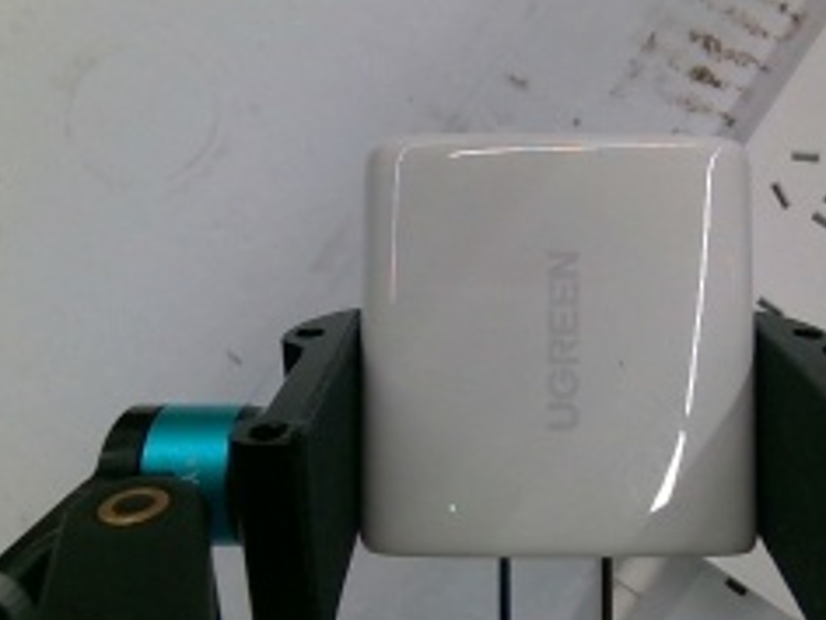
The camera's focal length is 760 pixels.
To move the white charger plug toward the frame edge it is already nearest, should the wrist yaw right or left?
left
If you cut the photo in half but wanted to keep the white charger plug, which half would you keep, right or left?
right
